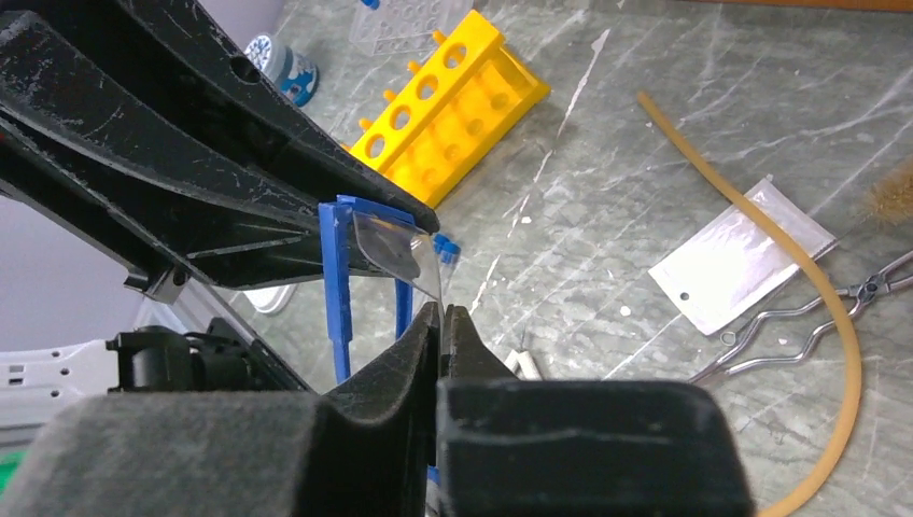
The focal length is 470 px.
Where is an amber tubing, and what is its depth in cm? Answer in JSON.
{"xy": [769, 225], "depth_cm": 29.8}
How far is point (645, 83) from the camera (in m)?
0.37
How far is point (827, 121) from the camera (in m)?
0.30
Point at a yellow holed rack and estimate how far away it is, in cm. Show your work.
Pixel: (435, 151)
Edges: (411, 78), (486, 152)
Size in pixels = sqrt((486 - 411)**2 + (152 - 78)**2) = 105 px
Actual size ~ 9.5 cm
Distance from the camera = focal length * actual size / size in pixels = 470 * 9.5 / 105 = 42.5 cm
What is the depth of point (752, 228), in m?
0.31
